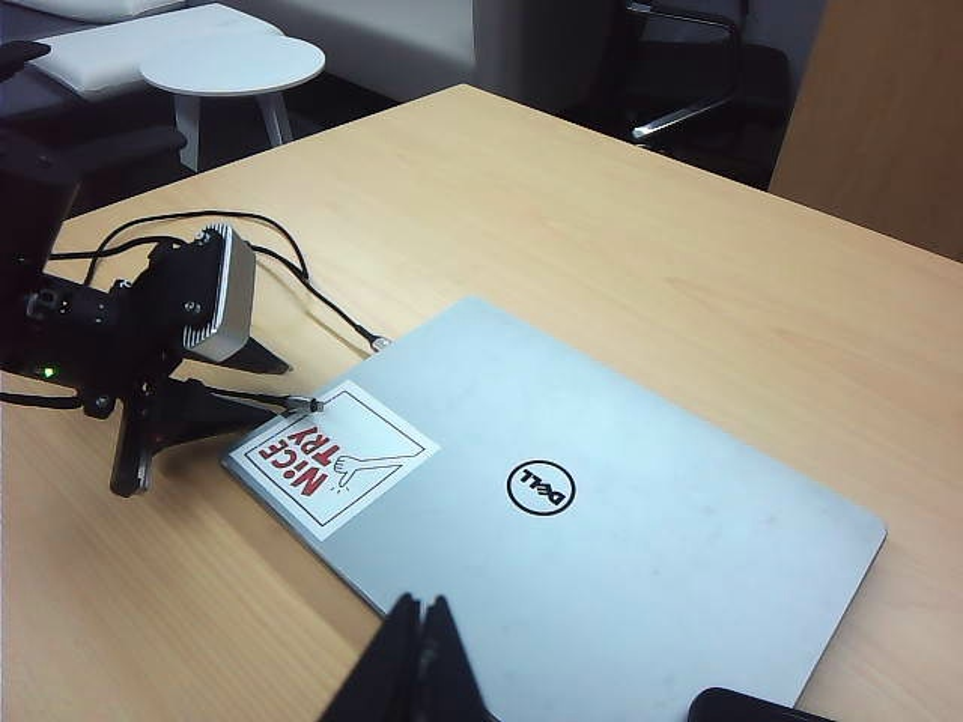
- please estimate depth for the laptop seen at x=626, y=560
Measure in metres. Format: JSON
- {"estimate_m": 0.366}
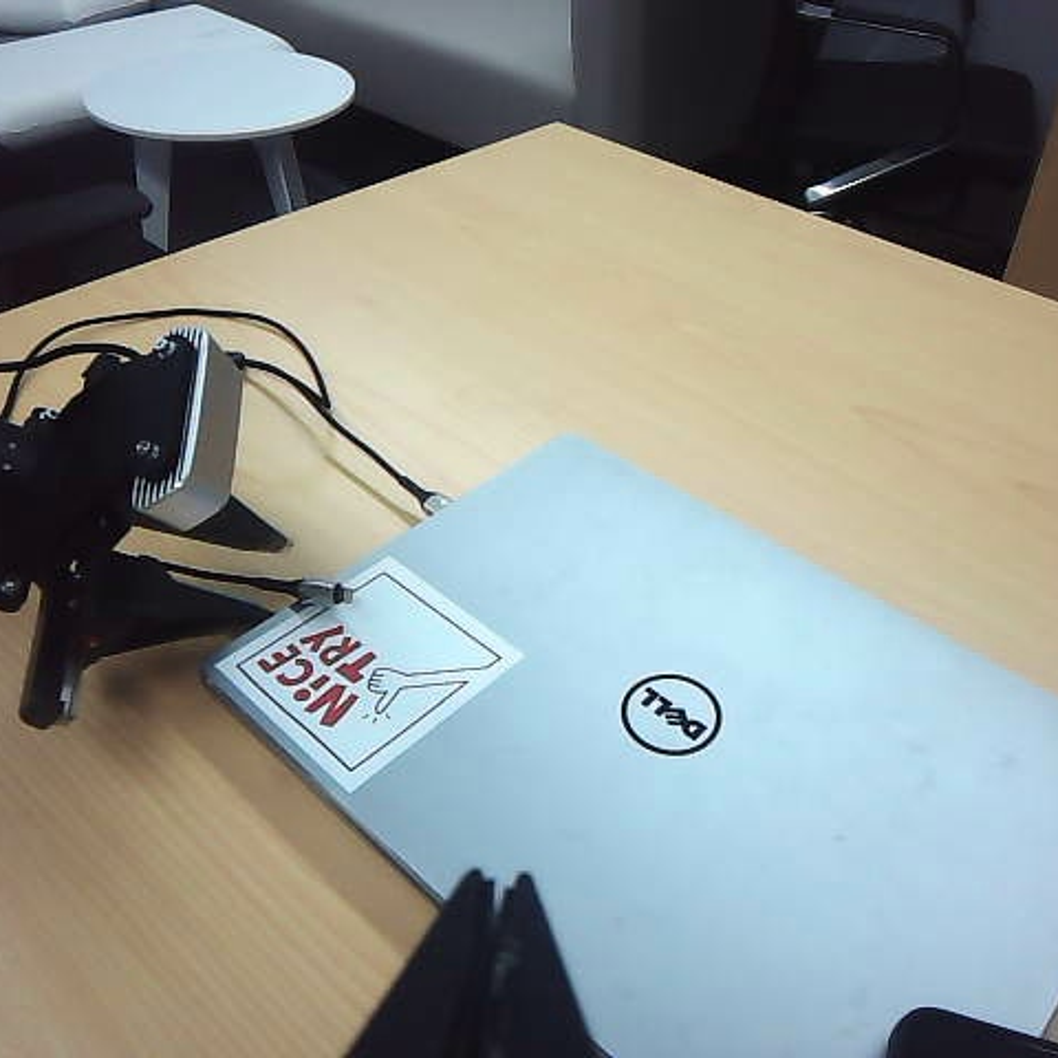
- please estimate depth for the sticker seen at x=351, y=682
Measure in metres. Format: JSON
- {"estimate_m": 0.409}
